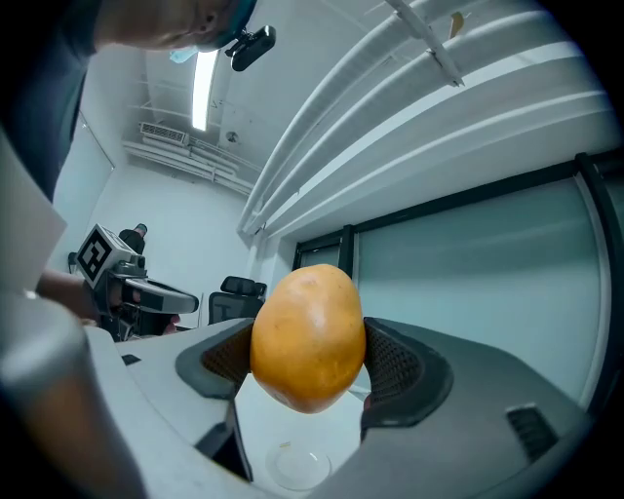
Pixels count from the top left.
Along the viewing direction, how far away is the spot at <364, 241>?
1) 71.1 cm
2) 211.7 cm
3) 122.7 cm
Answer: 3) 122.7 cm
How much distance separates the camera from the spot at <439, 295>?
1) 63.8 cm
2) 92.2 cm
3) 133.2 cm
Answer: 1) 63.8 cm
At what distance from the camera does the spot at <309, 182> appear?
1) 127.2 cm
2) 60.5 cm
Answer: 1) 127.2 cm
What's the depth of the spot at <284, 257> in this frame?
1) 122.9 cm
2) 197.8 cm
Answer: 2) 197.8 cm
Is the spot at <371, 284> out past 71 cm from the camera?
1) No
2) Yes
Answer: 2) Yes
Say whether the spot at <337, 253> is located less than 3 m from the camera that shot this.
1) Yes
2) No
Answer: 1) Yes
